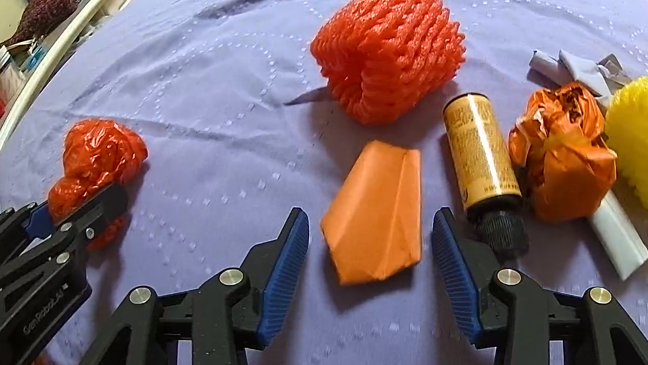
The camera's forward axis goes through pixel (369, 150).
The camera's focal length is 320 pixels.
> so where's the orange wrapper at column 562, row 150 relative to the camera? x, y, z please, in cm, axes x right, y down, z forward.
(6.3, 0.4, 9.3)
